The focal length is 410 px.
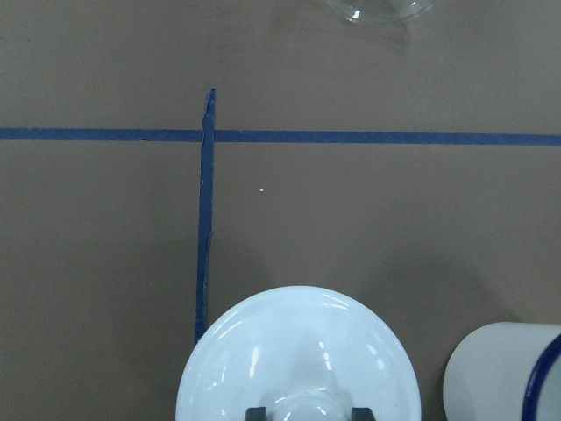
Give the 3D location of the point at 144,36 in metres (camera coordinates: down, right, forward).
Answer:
(-0.140, -0.108, 0.323)

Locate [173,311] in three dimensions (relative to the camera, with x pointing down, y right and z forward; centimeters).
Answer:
(6.7, -7.3, 27.6)

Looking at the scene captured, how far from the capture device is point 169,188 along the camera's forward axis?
29.6 centimetres

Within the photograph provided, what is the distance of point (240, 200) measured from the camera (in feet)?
0.975

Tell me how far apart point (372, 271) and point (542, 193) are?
14.9 cm

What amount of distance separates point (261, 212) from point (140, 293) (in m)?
0.100

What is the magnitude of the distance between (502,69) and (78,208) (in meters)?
0.350

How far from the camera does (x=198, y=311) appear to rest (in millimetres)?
278

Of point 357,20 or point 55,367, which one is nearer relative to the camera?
point 55,367

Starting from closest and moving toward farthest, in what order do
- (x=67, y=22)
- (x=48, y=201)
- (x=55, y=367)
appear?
(x=55, y=367)
(x=48, y=201)
(x=67, y=22)

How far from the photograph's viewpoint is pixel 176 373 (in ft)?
0.878

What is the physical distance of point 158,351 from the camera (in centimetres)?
27.0

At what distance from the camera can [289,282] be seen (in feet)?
0.938

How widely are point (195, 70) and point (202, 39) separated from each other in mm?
28

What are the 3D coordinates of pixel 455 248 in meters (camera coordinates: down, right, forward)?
(0.026, 0.128, 0.299)

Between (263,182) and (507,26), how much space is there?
0.828 feet

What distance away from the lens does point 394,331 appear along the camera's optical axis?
28.3 centimetres

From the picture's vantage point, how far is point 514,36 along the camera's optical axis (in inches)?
13.58

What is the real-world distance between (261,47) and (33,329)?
0.263m

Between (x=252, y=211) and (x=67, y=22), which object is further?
(x=67, y=22)

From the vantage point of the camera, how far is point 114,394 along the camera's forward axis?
0.860 ft

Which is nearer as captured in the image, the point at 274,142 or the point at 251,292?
the point at 251,292

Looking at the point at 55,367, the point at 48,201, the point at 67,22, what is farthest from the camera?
the point at 67,22
